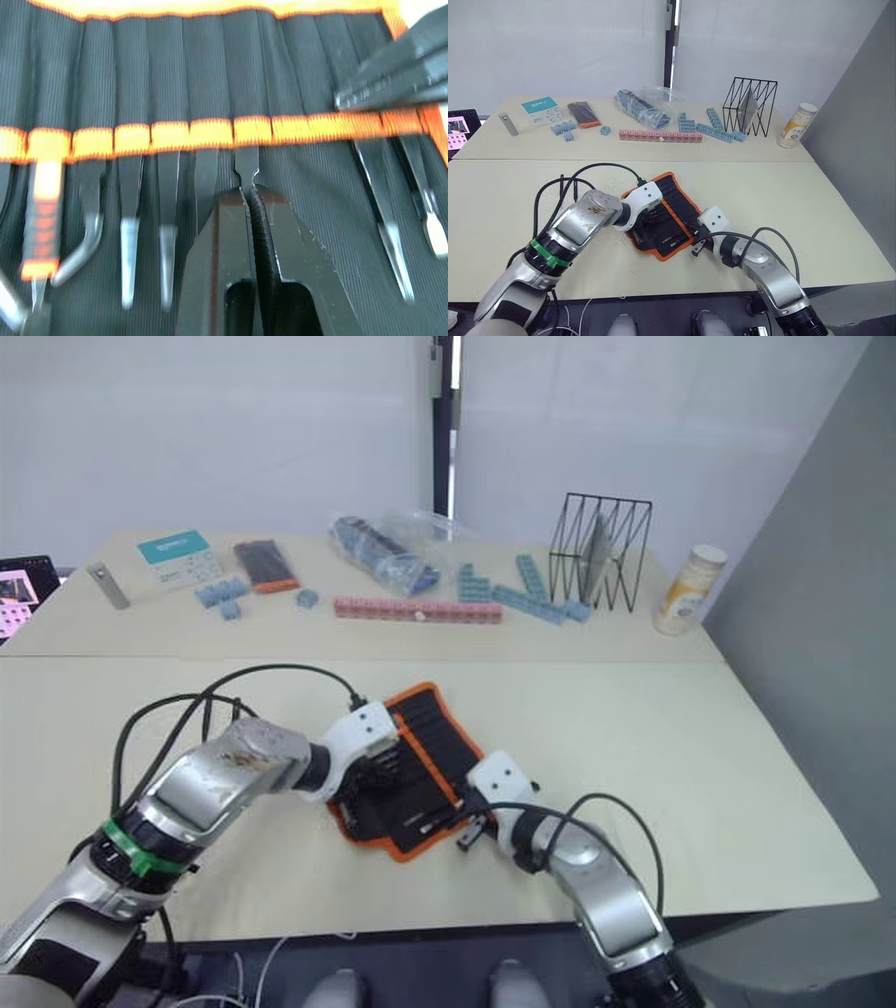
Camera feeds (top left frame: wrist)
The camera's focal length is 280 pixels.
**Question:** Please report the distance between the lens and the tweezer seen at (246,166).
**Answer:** 0.104 m

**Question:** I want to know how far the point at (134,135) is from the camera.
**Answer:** 0.104 m

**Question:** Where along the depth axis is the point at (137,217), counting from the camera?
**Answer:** 0.096 m

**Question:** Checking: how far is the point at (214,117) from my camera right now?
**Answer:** 0.109 m

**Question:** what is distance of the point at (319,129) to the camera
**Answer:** 0.111 m

